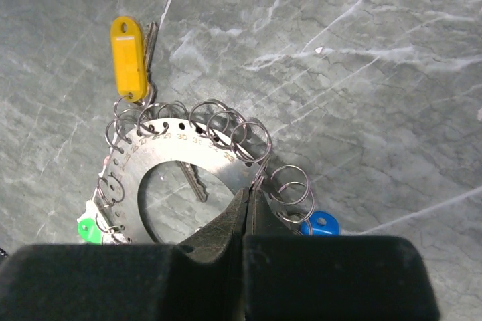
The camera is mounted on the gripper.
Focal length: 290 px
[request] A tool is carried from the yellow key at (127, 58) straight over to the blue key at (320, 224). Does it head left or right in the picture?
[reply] right
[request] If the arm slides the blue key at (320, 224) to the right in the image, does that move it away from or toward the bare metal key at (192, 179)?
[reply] away from
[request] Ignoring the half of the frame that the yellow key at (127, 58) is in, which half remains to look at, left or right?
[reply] right
